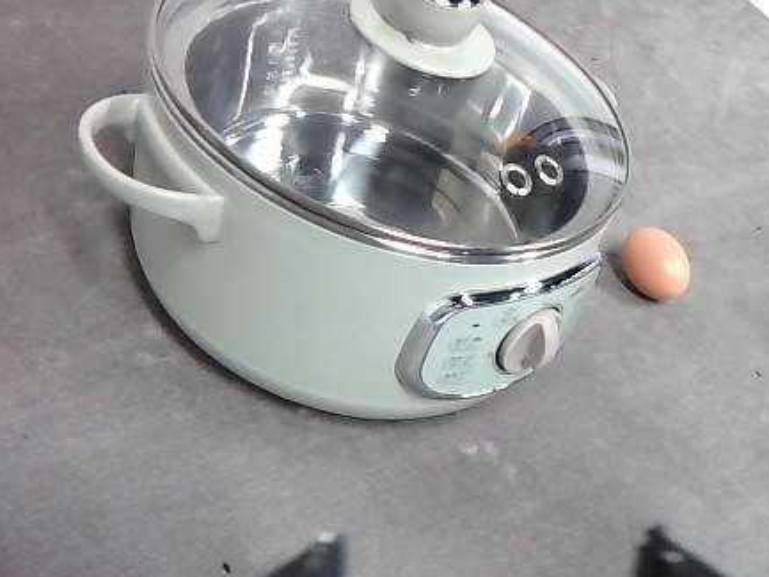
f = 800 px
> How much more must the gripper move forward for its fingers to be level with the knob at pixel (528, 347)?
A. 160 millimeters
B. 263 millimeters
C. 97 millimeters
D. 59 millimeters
B
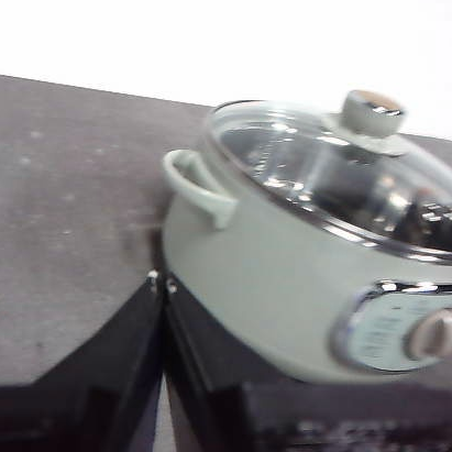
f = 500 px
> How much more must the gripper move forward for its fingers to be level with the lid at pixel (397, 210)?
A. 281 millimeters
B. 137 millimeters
A
